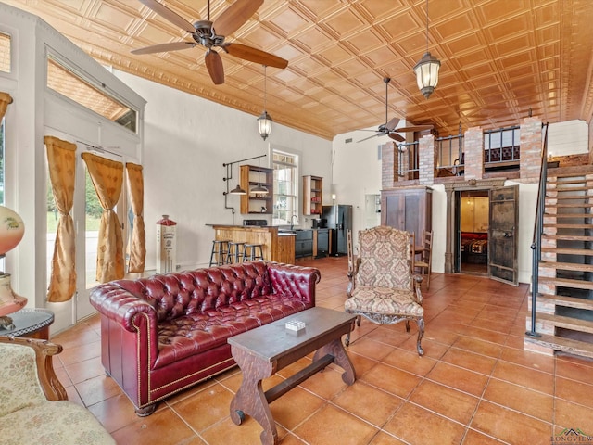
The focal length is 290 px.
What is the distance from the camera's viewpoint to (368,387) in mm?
2365

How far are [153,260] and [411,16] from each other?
611 centimetres

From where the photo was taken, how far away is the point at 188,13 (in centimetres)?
418

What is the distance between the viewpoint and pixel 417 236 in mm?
7184

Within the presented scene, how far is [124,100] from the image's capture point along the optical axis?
4.80 meters

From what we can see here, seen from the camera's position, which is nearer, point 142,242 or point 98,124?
point 98,124

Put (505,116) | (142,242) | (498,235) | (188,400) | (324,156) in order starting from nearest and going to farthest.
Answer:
(188,400) < (142,242) < (498,235) < (505,116) < (324,156)

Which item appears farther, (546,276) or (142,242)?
(142,242)

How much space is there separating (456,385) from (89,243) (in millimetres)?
4663

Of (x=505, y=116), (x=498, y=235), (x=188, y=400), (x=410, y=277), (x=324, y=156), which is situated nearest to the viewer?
(x=188, y=400)

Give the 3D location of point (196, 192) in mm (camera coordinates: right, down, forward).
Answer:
(-2278, -689, 6664)

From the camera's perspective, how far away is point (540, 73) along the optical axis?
5.74 meters

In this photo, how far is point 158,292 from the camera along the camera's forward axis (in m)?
2.75

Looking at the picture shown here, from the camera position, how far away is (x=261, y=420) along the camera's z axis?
5.85 ft

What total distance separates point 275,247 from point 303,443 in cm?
412

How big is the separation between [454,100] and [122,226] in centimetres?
773

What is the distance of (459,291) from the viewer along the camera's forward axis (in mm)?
5320

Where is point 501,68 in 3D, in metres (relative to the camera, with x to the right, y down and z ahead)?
(3.96, -2.98, 5.62)

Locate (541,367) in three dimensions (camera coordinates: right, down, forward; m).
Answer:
(2.25, 1.33, 2.68)

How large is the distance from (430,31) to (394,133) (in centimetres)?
182

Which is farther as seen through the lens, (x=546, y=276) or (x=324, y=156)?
(x=324, y=156)

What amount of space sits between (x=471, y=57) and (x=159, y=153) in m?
6.20

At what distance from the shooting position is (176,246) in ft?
20.0
